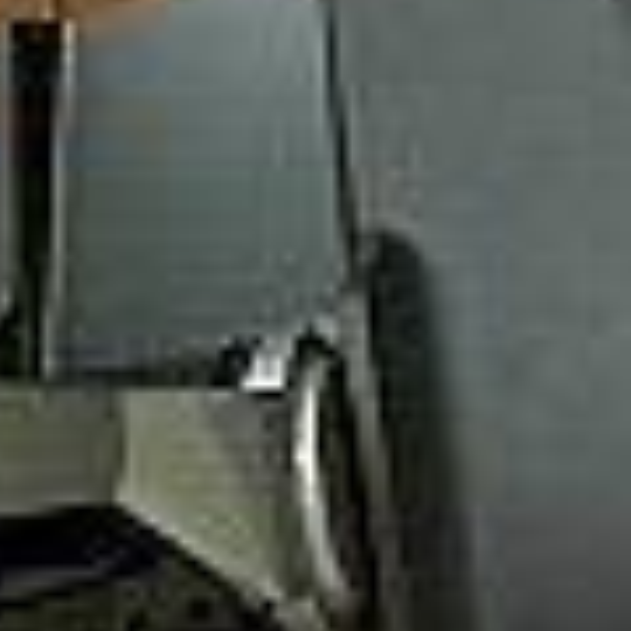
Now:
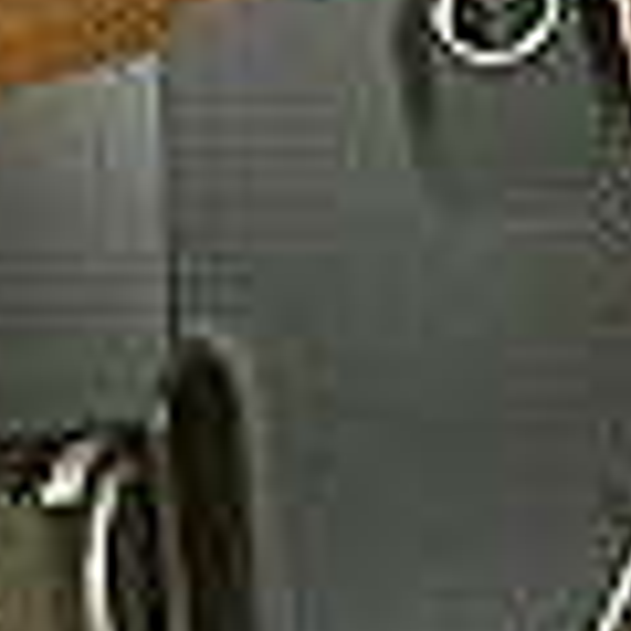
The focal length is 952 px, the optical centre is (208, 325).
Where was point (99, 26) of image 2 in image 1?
out of view
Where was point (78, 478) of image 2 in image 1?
[278, 369]
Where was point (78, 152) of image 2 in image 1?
[229, 46]
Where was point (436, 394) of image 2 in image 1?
out of view
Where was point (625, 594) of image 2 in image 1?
out of view
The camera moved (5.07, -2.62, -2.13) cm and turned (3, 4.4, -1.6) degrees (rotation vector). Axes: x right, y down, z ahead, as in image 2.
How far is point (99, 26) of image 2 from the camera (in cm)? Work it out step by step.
In image 1: out of view, so can't triangulate
Depth: about 62.8 cm
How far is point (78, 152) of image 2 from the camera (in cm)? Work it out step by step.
In image 1: (229, 46)
Lens distortion: small
With the camera's turn undone = (229, 46) rotated by (-3, -4.4, 1.6) degrees = (163, 99)
Shift in x = 163 - 78 = 85 px
Pixels from centre = 163 - 208 = -45 px
Depth = (focal length * move right - pixels from centre * move ahead) / shift = (952 * 5.07 - (-45) * (-2.13)) / 85 = (4826.64 - 95.85) / 85 = 4730.79 / 85 = 55.7 cm
